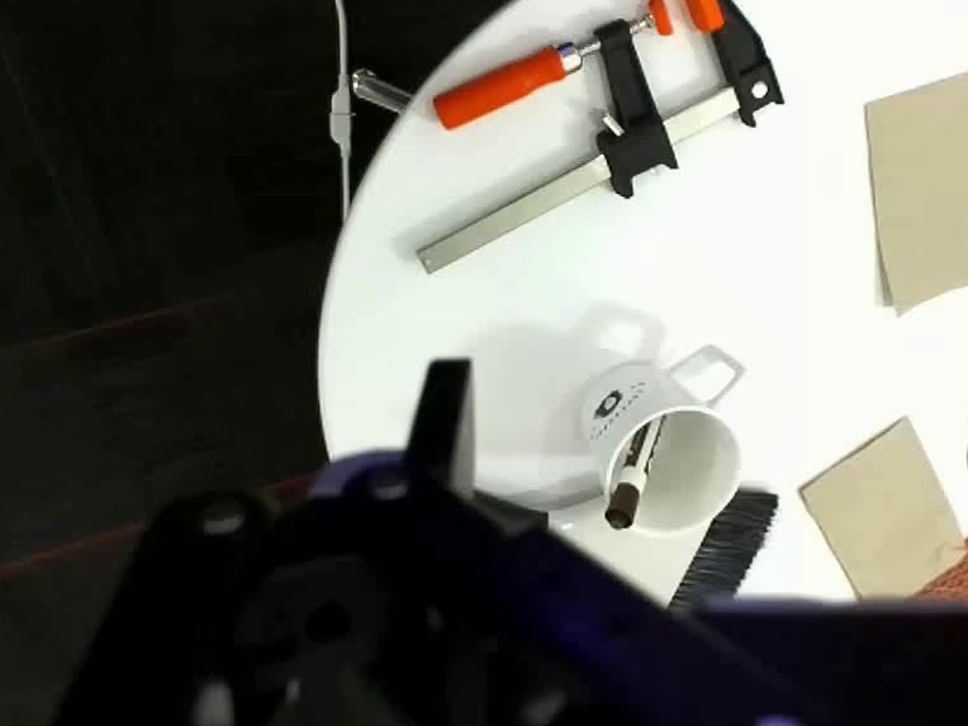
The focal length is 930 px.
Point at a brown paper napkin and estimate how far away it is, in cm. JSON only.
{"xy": [929, 124], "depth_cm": 64.6}
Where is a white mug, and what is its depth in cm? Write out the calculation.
Pixel: (636, 393)
Edges: (642, 533), (655, 366)
Span in pixels = √((655 - 642)² + (533 - 366)²) = 168 px
True span ≈ 11.2 cm
Distance = focal length × true span / span in pixels = 930 × 11.2 / 168 = 62.0 cm
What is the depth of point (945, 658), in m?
0.09
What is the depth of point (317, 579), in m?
0.11
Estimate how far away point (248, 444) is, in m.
1.41
